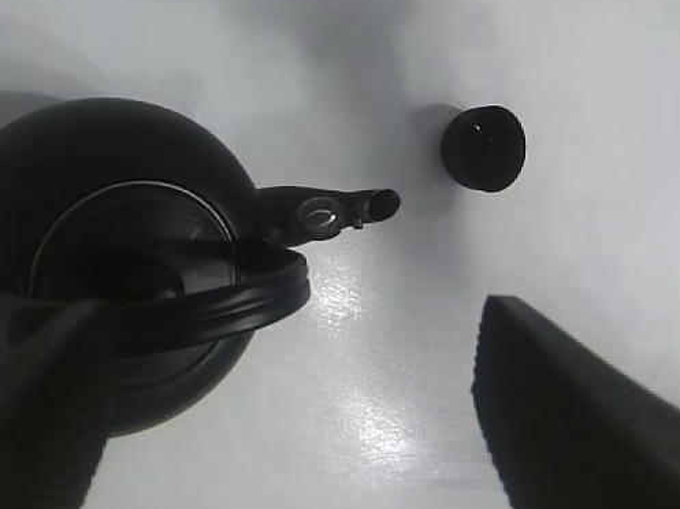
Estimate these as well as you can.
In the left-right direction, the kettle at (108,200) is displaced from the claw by 6.0 centimetres to the left.
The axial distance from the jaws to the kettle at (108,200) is 10.7 centimetres.
